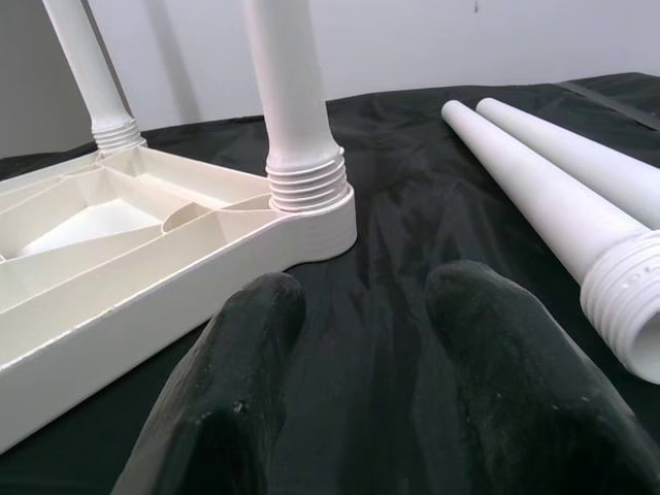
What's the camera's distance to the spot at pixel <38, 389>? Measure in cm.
Roughly 16.3 cm.
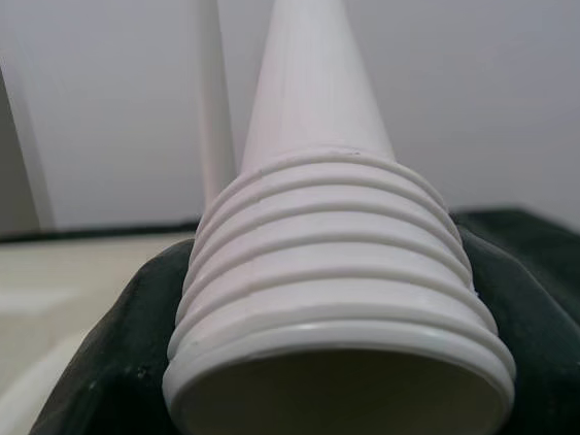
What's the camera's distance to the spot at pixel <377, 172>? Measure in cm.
Roughly 6.1 cm.
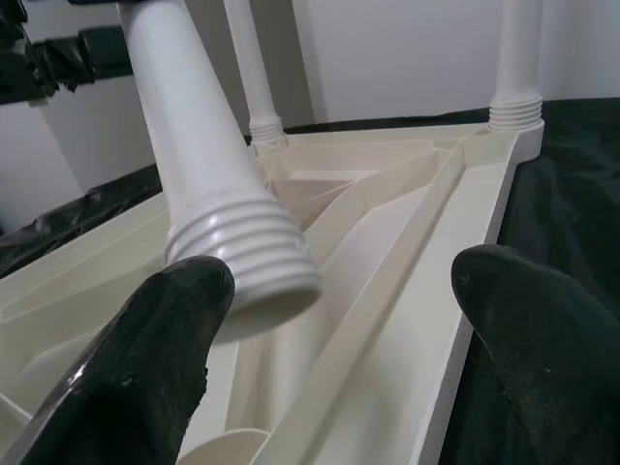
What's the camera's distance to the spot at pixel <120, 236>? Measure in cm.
Roughly 35.3 cm.
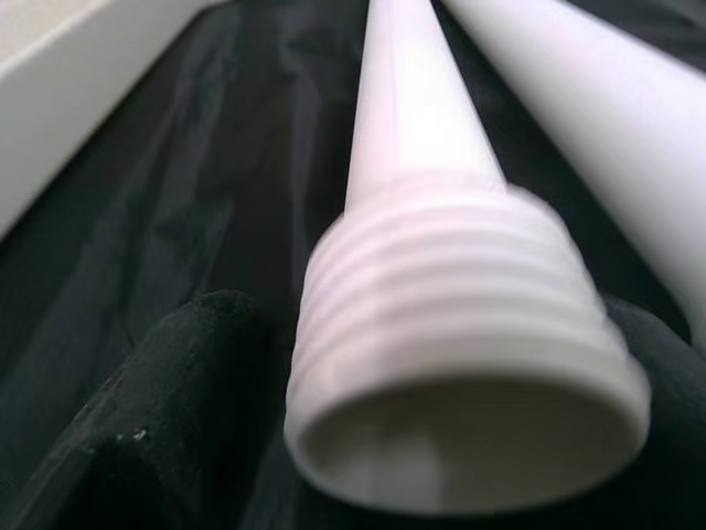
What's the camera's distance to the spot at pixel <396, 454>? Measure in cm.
Roughly 7.2 cm.
